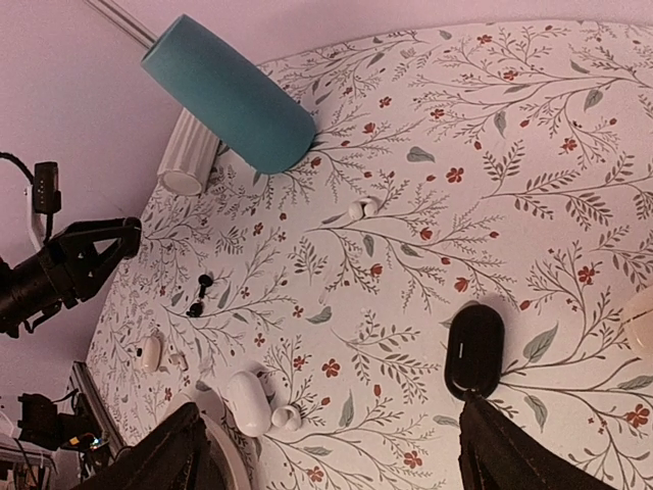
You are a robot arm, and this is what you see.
Between pixel 82,250 and pixel 299,77, the one lying at greater depth is pixel 299,77.
Between pixel 358,411 and pixel 99,199, the one lying at greater depth is pixel 99,199.
Between pixel 619,155 and pixel 589,74, the one lying at greater depth is pixel 589,74.
Pixel 513,186 appears at a camera distance of 25 centimetres.
In the real scene, pixel 299,77 and pixel 619,155 are separated by 46 centimetres, point to point.
Measured in 3D, the distance from pixel 82,250 to pixel 589,74 is 52 centimetres.
The straight-line distance between pixel 358,411 and pixel 513,186 is 22 centimetres.
